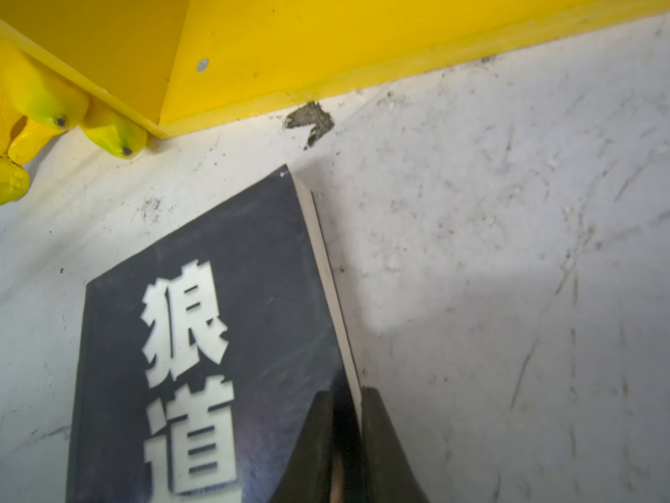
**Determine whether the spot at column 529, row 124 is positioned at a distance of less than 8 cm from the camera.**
No

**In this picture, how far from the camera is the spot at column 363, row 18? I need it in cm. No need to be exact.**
The camera is 14 cm from the spot at column 363, row 18.

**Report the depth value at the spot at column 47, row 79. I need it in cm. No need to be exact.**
15 cm or so.

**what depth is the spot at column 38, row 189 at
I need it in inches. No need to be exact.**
11 in or so.

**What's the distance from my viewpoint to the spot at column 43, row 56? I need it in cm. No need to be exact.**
15 cm.

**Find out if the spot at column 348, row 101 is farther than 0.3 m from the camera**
No

